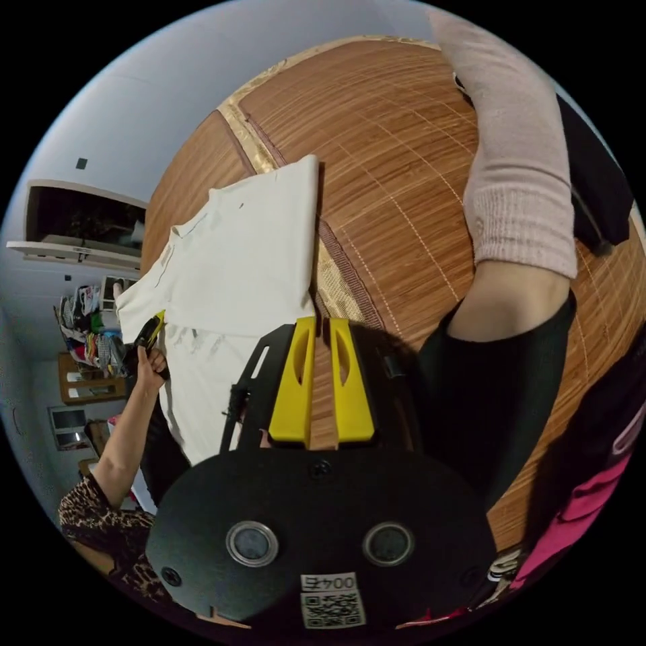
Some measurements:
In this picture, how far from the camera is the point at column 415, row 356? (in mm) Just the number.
189
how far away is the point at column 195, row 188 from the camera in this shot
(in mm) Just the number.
436
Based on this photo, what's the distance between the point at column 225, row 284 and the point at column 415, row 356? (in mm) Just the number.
329
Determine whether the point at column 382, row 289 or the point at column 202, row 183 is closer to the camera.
point at column 382, row 289
